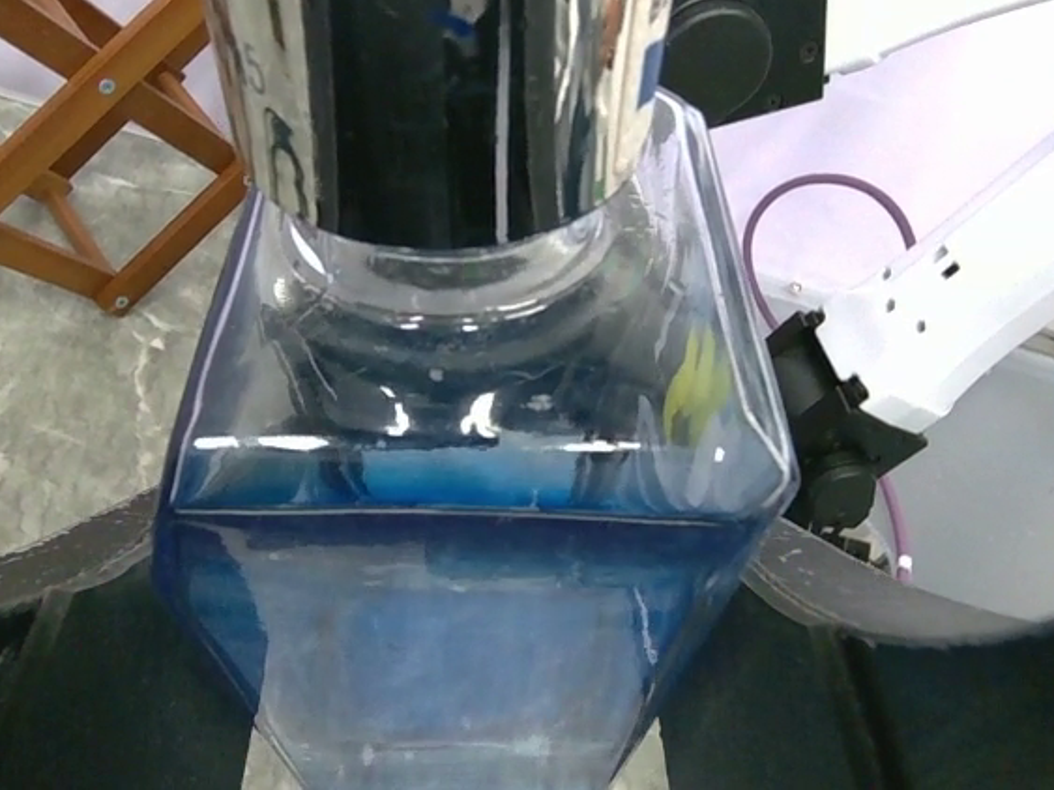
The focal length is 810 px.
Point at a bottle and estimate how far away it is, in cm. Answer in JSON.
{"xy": [482, 480], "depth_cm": 7.2}
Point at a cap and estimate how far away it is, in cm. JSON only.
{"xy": [439, 23], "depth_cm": 5.4}
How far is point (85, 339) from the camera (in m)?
0.47
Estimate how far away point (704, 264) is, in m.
0.09
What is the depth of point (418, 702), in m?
0.10
